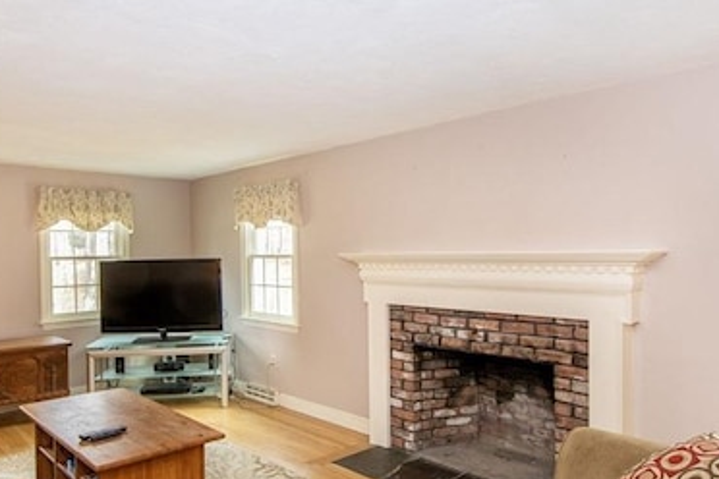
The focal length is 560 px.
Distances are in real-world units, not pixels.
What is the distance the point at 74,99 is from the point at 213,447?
101 inches

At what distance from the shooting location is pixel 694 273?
284 cm

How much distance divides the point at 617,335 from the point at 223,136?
109 inches

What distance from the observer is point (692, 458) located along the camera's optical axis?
6.10 feet

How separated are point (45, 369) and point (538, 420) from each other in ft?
12.8

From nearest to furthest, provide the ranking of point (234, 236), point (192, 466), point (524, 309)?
point (192, 466) < point (524, 309) < point (234, 236)

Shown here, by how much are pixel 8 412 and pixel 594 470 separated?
4826mm

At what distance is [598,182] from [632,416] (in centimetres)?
124

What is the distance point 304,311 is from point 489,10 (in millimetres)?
3333

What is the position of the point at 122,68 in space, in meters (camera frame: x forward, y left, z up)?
(2.45, 1.09, 0.79)

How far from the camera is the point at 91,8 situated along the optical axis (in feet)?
6.01

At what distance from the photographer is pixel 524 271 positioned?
11.1 feet

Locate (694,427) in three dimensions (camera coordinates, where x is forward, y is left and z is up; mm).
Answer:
(2870, -1606, -909)

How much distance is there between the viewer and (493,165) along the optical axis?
141 inches

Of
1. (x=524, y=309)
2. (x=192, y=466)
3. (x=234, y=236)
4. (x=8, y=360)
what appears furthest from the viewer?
(x=234, y=236)

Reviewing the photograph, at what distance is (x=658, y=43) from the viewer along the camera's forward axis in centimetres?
246

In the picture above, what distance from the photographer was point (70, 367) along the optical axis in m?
5.28

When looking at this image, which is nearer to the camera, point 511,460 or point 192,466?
point 192,466

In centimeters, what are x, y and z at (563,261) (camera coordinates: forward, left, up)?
(321, -112, -12)

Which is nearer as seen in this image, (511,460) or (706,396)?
(706,396)

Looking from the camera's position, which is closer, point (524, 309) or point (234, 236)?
point (524, 309)

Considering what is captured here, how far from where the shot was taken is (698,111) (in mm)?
2801
